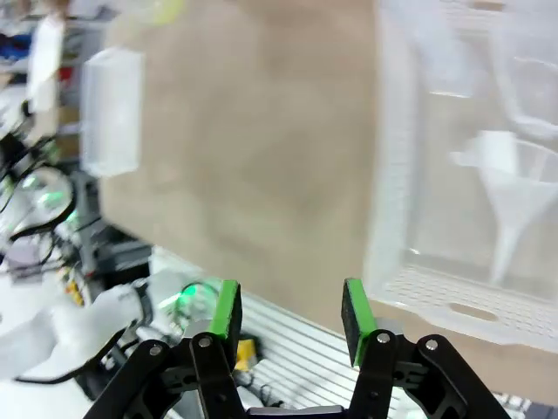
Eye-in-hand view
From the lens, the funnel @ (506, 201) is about 25.8 centimeters away.
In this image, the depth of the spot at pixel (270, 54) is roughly 39.7 centimeters.
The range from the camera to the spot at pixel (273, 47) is 39.3 centimeters.
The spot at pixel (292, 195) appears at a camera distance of 41.7 centimeters.
